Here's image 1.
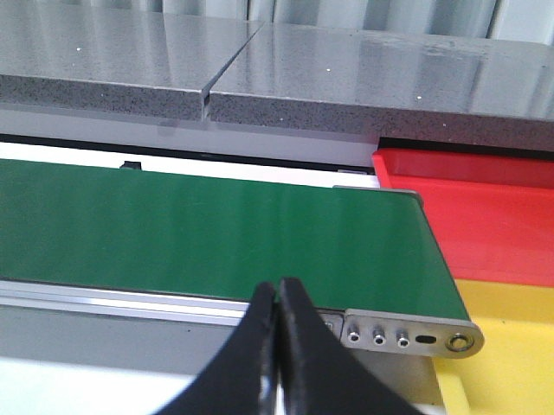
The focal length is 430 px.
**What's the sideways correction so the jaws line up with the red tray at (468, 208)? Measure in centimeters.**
21.9 cm right.

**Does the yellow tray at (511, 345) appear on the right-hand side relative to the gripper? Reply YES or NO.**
YES.

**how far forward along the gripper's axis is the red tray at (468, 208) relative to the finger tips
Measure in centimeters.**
Roughly 36.4 cm.

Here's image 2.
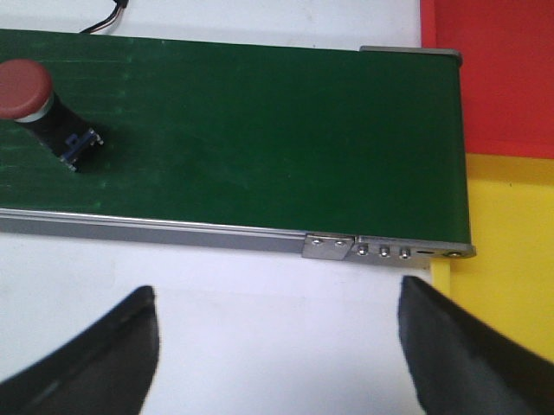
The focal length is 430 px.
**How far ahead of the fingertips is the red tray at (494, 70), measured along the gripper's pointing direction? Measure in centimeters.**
Roughly 32.6 cm.

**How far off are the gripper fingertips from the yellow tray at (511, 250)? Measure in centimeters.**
Roughly 29.9 cm.

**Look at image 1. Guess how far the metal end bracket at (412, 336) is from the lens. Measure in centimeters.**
Roughly 25.0 cm.

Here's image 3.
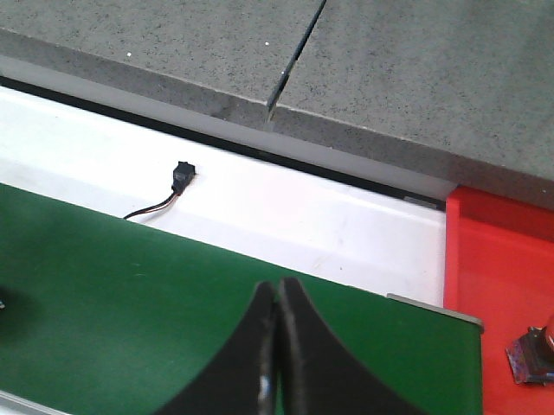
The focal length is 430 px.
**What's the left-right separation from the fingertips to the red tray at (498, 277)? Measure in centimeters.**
23.0 cm right.

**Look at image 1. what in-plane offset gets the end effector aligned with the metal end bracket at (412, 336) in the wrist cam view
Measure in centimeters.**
7.7 cm right, 9.3 cm down.

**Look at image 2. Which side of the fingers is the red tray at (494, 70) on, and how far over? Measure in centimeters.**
20.3 cm right.

